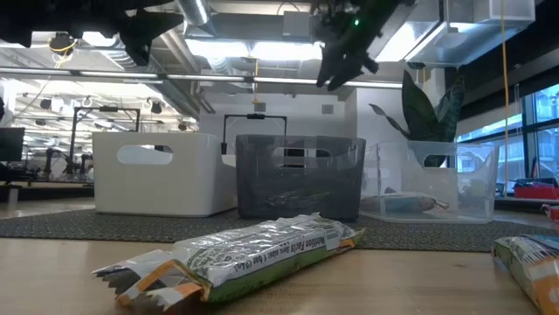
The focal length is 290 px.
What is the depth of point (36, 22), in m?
0.356
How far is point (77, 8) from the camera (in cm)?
34.3
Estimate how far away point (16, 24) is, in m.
0.359
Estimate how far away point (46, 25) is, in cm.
36.1
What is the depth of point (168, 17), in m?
0.385
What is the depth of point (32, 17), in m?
0.350
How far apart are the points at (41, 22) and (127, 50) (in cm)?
9.8
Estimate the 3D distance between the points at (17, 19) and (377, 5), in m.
0.523
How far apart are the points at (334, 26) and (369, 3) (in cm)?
7.6
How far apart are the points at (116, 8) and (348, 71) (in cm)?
41.6
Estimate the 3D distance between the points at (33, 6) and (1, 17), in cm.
4.6
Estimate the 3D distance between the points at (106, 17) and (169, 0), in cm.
9.9
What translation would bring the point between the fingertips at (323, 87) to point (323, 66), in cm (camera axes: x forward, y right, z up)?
-3.8, -0.6, 3.2
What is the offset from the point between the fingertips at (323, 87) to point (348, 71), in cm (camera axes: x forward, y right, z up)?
-1.3, 5.0, 3.1
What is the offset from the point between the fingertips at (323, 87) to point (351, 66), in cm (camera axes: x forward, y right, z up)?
-1.5, 5.5, 4.1
